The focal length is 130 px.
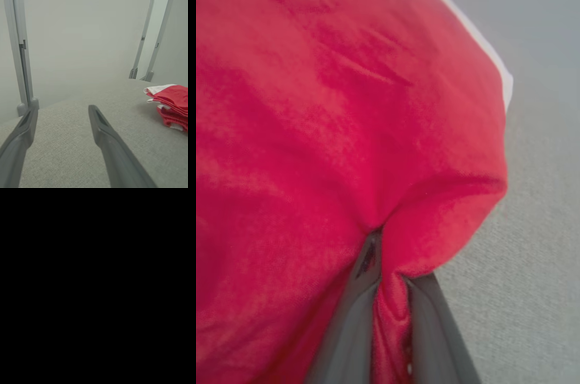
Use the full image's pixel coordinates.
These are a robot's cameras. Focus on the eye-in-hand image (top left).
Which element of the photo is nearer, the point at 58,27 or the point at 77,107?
the point at 77,107

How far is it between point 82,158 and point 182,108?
211mm

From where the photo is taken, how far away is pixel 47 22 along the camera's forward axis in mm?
505

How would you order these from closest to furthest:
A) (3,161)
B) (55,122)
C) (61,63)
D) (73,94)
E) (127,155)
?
(3,161) → (127,155) → (55,122) → (61,63) → (73,94)

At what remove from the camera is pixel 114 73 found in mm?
1062

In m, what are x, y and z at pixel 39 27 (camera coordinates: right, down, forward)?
(-0.214, -0.266, 0.485)

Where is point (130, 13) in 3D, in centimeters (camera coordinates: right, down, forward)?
(23.2, -52.7, 91.4)

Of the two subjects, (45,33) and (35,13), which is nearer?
(35,13)

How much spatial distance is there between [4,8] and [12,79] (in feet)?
0.799

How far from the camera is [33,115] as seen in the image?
8.0cm

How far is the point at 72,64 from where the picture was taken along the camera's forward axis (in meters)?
0.694

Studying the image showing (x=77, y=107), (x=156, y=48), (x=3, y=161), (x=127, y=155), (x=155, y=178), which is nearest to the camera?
(x=3, y=161)

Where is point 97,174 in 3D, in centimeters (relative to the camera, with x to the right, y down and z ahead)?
(0.5, 10.7, 17.0)

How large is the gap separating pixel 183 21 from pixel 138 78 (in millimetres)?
489

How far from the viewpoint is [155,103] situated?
38.7 cm

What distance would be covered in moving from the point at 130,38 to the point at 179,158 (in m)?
0.965

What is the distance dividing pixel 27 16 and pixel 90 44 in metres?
0.374

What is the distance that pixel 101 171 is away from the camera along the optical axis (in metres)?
0.174

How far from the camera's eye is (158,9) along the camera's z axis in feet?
3.389

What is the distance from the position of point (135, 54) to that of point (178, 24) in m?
0.330

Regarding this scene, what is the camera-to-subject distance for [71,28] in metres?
0.606

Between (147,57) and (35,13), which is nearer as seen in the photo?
(35,13)

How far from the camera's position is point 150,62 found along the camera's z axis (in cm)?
114.5
